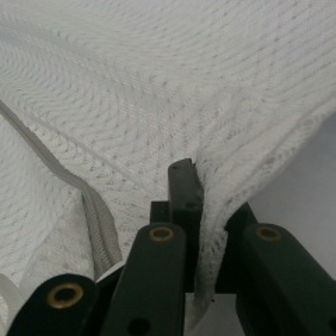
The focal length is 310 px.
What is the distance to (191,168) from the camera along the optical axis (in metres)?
0.098

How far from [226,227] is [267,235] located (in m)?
0.014

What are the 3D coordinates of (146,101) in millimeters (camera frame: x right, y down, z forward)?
(-11, -34, 157)

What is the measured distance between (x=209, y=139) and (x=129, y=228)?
0.156ft

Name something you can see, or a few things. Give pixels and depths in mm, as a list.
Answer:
- zipper [14,126]: 195 mm

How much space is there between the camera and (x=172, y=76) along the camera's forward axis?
151 millimetres

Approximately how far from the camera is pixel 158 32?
177mm

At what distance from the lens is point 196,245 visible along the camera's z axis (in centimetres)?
8.3

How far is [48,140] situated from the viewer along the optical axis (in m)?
0.177

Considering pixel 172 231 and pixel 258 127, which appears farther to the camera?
pixel 258 127

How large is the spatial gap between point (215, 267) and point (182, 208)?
18 mm

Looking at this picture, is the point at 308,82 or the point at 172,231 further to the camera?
the point at 308,82

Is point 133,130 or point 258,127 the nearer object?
point 258,127

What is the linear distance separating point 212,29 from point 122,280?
0.145 metres

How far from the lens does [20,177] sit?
0.177 m

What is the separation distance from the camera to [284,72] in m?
0.122

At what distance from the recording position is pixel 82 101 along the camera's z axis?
0.590 ft

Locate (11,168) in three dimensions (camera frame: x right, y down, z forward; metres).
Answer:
(-0.094, 0.001, 0.183)
